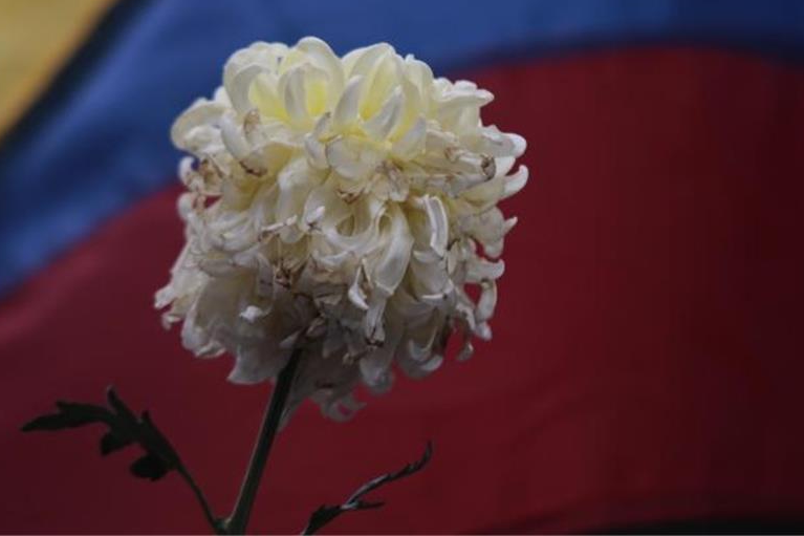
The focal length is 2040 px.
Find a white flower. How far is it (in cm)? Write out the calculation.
Location: (339, 217)
Endpoints: (246, 382), (421, 63)
Apparent size = sqrt((421 - 246)^2 + (382 - 63)^2) = 364 px
Actual size: about 10.0 cm
Depth = focal length * actual size / apparent size = 2040 * 10.0 / 364 = 56.0 cm
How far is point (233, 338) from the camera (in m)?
0.570
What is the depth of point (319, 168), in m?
0.556
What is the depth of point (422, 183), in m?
0.559
